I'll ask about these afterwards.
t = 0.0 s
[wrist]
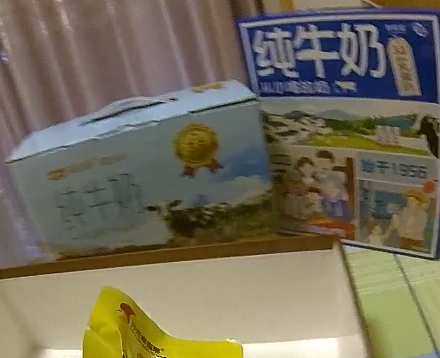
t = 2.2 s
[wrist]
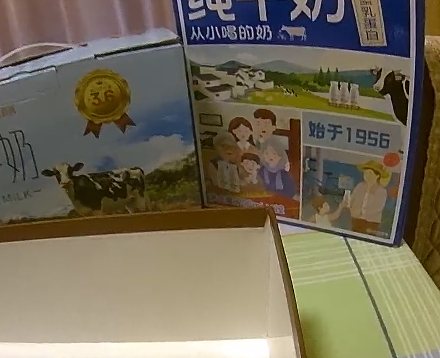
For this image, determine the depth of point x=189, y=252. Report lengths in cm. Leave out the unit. 26.1
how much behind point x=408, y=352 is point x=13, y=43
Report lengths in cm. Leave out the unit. 83.3
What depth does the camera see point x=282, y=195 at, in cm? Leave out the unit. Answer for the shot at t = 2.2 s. 42.6
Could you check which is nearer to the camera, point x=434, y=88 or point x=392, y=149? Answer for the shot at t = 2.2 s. point x=392, y=149
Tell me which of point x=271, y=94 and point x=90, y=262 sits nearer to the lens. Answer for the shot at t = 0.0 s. point x=90, y=262
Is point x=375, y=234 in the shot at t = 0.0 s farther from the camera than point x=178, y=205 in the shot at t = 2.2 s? yes
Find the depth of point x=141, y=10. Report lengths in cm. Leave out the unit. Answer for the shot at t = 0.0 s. 121.6
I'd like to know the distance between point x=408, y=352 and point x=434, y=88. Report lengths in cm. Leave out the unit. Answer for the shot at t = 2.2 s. 29.2
